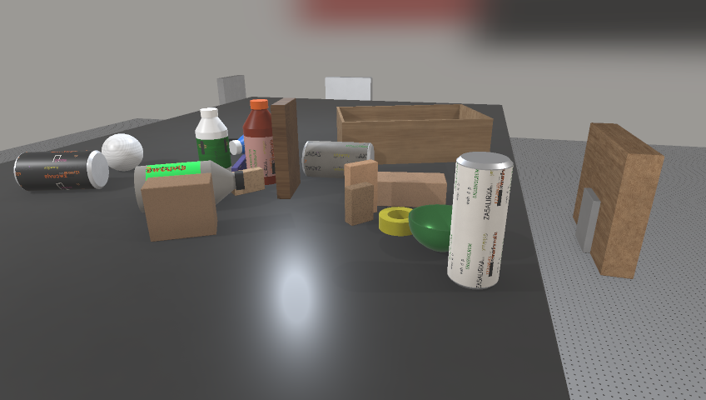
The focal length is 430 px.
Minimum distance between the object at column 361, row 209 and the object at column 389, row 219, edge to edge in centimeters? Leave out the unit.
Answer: 1.4
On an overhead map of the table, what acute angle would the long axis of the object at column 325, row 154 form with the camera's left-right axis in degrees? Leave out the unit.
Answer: 11
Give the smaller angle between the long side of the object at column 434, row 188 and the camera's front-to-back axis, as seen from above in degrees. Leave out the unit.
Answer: 84
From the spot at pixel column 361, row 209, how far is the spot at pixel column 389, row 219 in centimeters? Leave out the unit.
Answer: 4.7
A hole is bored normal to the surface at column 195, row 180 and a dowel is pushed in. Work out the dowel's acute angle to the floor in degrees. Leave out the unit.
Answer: 89
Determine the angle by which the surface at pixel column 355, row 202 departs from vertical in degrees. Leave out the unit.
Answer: 0
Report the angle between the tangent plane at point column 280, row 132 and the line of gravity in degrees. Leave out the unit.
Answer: 0
